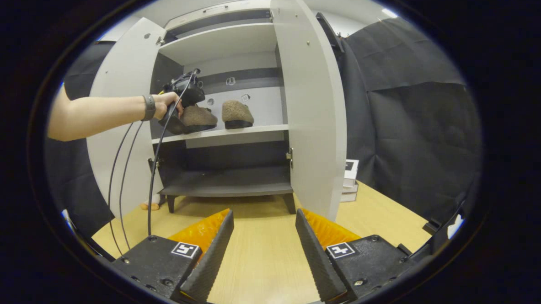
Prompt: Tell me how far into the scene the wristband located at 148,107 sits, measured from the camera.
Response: About 20.7 cm

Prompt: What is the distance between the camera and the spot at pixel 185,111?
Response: About 34.3 cm

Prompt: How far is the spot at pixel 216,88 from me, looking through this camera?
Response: About 60.3 cm

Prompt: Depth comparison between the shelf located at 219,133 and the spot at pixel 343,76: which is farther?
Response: The spot at pixel 343,76

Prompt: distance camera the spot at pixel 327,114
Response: About 15.4 cm

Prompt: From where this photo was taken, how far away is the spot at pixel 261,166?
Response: About 64.0 cm

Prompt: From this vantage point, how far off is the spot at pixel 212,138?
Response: About 65.1 cm

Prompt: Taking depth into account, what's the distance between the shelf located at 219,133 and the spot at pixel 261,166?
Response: About 30.5 cm

